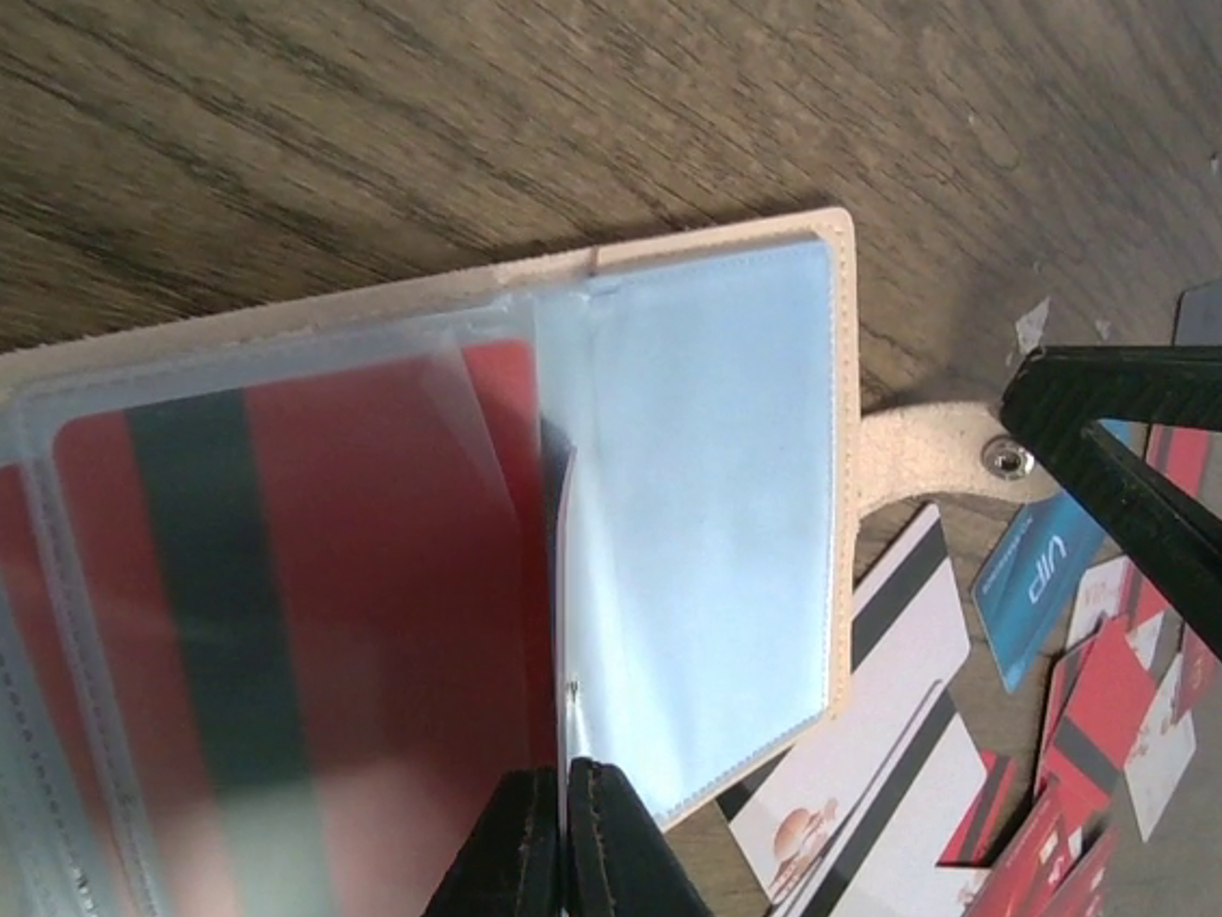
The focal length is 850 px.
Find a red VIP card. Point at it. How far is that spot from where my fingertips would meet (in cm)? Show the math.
Where the fingertips would meet: at (563, 815), depth ≈ 9.5 cm
Red VIP card: at (970, 844), depth ≈ 25.4 cm
Ahead = object depth − fingertip depth = 25.4 − 9.5 = 15.9 cm
Right of the fingertips ≈ 12.4 cm
Down from the fingertips ≈ 6.7 cm
Straight-line distance = √(ahead² + right² + down²) = √(15.9² + 12.4² + 6.7²) = 21.2 cm
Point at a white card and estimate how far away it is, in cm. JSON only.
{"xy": [1162, 753], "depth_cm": 36.2}
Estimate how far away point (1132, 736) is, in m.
0.325
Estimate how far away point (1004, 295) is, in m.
0.195
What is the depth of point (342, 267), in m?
0.100
